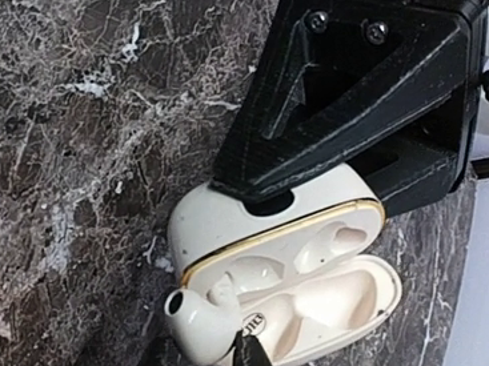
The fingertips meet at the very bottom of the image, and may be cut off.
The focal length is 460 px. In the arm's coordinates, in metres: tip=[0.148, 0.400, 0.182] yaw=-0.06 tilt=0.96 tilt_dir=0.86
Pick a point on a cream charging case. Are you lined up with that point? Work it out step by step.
Cream charging case: pixel (289, 276)
Going straight down, the gripper lands at: (203, 355)
Gap right in the picture ~ 0.023 m
Gap up in the picture ~ 0.017 m
Picture right, in the arm's axes = (cos(yaw), sin(yaw)) = (cos(-0.06), sin(-0.06)) = (0.998, -0.060)
Picture up, in the arm's axes = (-sin(yaw), cos(yaw)) = (0.060, 0.998)
Move = gap right * picture right + gap up * picture up = 0.023 * (0.998, -0.060) + 0.017 * (0.060, 0.998) = (0.024, 0.016) m
New position = tip + move = (0.148, 0.400) + (0.024, 0.016) = (0.172, 0.416) m
Distance to move = sqrt(0.024**2 + 0.016**2) = 0.029 m
Lined up (within 0.02 m)? 0.029 >= 0.02, so no
